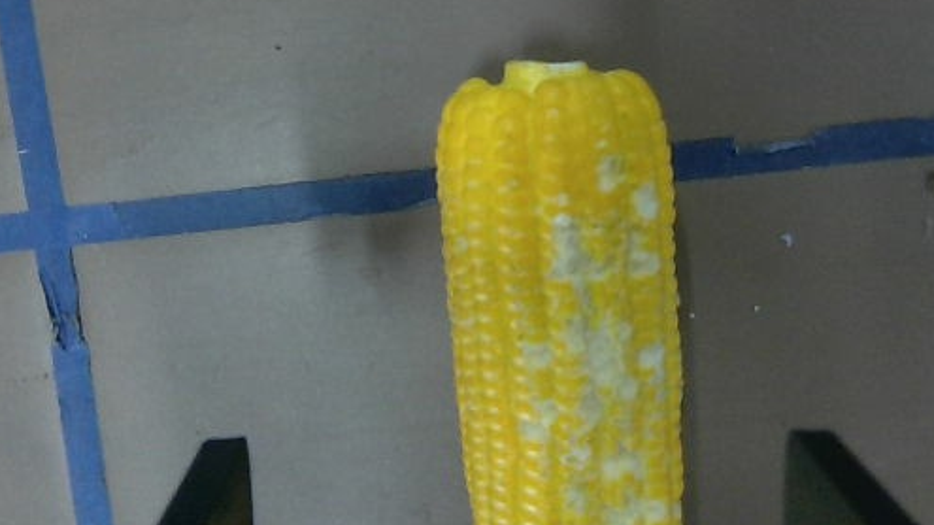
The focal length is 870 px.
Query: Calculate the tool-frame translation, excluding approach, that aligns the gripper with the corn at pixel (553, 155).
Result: 0.4 in to the right and 2.1 in up
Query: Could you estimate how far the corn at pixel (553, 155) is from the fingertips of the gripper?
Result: roughly 2.3 in
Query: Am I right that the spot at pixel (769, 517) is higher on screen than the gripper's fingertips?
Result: no
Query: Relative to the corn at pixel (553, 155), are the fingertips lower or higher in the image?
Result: lower
